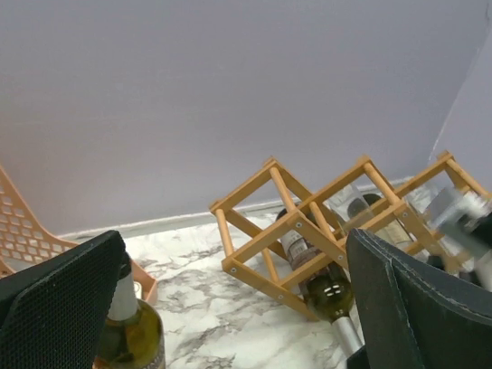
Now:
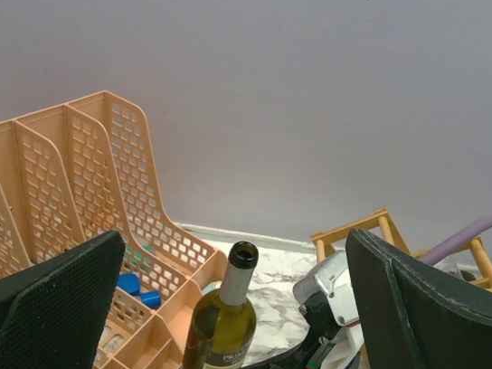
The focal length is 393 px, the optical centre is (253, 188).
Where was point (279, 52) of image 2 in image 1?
[114, 18]
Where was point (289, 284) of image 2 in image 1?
[208, 259]
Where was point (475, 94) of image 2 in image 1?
[333, 17]
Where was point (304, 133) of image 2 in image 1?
[174, 101]
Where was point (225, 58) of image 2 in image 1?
[53, 39]
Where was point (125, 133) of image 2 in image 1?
out of view
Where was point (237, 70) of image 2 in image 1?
[73, 51]
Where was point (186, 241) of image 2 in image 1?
hidden
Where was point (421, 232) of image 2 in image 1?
[323, 167]
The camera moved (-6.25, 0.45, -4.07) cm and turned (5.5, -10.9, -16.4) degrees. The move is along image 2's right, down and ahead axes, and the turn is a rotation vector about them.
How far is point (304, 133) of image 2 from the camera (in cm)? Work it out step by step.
Match in image 1: (174, 101)
Lens distortion: small
With the camera's turn undone = (174, 101) rotated by (-5.5, 10.9, 16.4) degrees = (271, 133)
Parallax in x = 271 − 304 = -33 px
Pixels from centre = 271 − 253 = 18 px
Depth = (focal length × move right − pixels from centre × move ahead) / parallax = (393 × (-6.25) − 18 × (-4.07)) / (-33) = (-2456.25 − (-73.26)) / (-33) = -2382.99 / (-33) = 72.2 cm
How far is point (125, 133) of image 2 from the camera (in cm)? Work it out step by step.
Match in image 1: out of view, so can't triangulate
Depth by eye ≈ 64.2 cm
